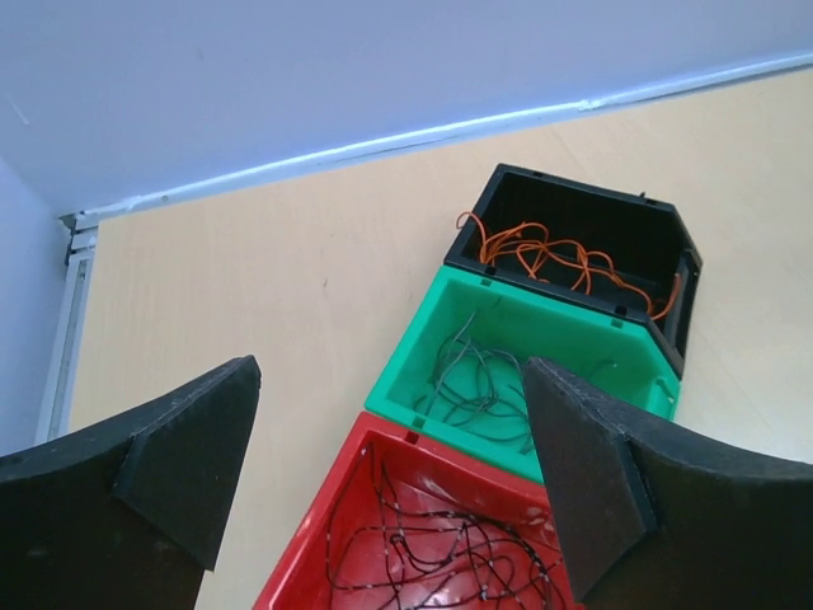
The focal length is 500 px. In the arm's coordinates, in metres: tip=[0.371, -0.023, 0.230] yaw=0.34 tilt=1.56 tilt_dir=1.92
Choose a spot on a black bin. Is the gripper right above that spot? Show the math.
Black bin: pixel (639, 229)
Spot straight below the gripper: (425, 545)
Error right in the image ~ 0.182 m
Error up in the image ~ 0.225 m
Image right, in the arm's axes = (cos(yaw), sin(yaw)) = (cos(0.34), sin(0.34)) = (0.943, 0.333)
Image up, in the arm's axes = (-sin(yaw), cos(yaw)) = (-0.333, 0.943)
Move = error right * image right + error up * image up = 0.182 * (0.943, 0.333) + 0.225 * (-0.333, 0.943) = (0.097, 0.273) m
Target = tip + move = (0.371, -0.023) + (0.097, 0.273) = (0.468, 0.250) m
Distance to move = sqrt(0.097**2 + 0.273**2) = 0.290 m
Lined up (within 0.02 m)? 0.290 >= 0.02, so no
